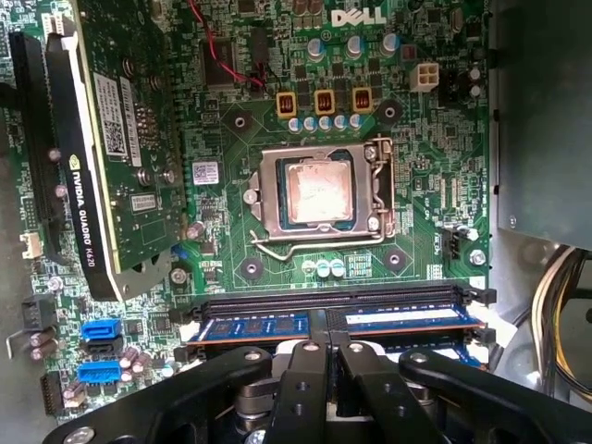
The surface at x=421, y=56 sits 179 millimetres from the camera.
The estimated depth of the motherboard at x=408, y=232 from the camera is 190 millimetres.
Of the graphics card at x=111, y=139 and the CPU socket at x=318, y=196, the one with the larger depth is the CPU socket.
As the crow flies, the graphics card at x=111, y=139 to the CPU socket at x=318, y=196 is 97 millimetres.
